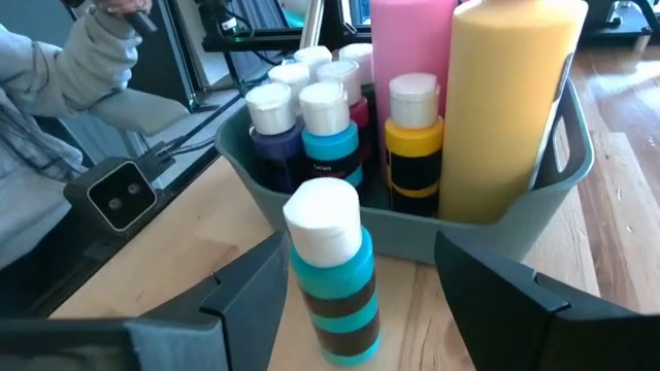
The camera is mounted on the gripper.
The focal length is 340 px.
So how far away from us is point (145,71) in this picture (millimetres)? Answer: About 2216 millimetres.
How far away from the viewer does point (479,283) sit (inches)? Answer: About 3.1 inches.
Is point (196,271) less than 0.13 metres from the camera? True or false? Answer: False.
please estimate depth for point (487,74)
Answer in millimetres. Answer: About 141 millimetres.
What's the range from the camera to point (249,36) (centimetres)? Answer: About 62.8 centimetres.
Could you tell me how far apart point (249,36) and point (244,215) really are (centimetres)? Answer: About 48.2 centimetres.
